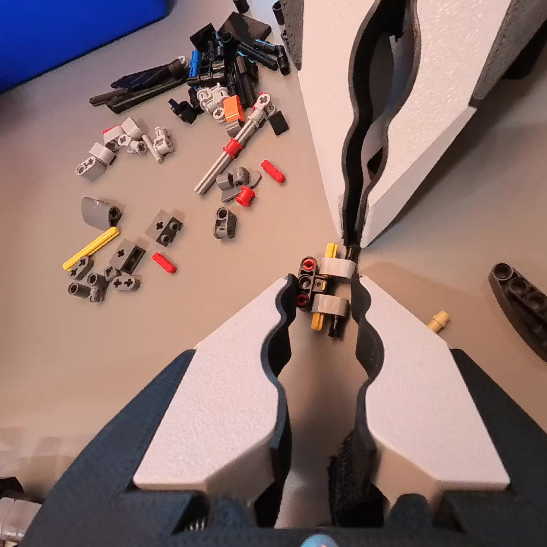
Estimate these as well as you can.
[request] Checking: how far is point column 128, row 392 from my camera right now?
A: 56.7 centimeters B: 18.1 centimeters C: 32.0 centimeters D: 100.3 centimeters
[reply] B
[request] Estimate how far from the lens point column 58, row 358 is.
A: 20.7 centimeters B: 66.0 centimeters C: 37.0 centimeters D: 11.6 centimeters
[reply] A
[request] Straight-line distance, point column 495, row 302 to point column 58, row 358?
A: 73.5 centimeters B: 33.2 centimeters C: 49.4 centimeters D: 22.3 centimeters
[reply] D
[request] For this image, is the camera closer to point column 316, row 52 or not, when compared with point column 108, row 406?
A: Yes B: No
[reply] A
